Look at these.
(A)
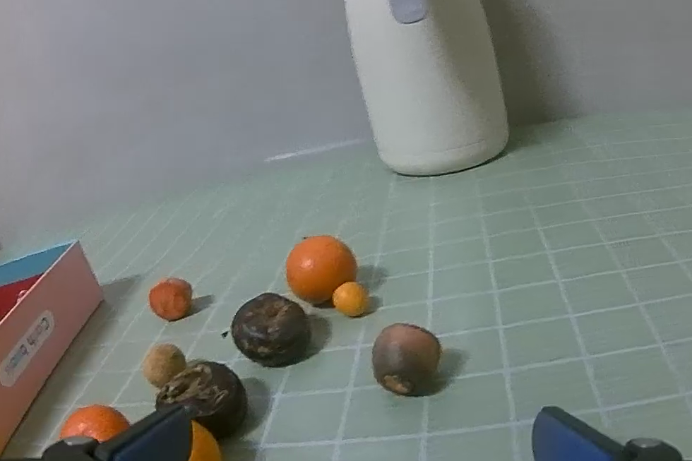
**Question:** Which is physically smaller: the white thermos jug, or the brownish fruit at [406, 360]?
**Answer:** the brownish fruit

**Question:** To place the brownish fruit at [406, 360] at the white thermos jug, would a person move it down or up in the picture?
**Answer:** up

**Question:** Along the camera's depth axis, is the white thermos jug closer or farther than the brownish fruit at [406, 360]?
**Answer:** farther

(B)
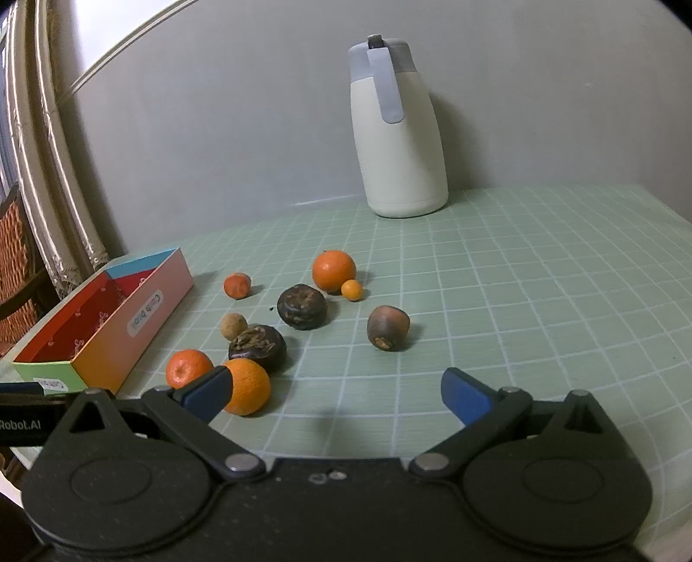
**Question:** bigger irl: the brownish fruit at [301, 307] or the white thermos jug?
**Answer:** the white thermos jug

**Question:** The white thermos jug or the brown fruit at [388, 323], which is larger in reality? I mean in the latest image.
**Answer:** the white thermos jug

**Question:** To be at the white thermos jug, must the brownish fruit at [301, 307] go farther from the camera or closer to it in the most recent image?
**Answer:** farther

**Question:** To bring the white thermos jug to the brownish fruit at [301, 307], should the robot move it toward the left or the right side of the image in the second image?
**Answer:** left

